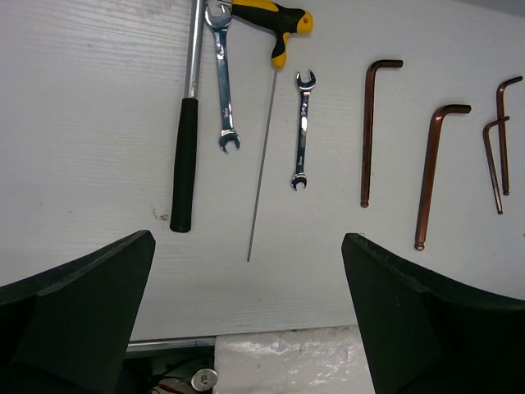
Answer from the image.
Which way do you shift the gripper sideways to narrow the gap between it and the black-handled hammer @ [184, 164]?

Left

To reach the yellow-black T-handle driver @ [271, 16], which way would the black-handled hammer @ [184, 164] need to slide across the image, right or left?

Right

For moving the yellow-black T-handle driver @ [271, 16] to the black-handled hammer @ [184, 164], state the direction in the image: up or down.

Down

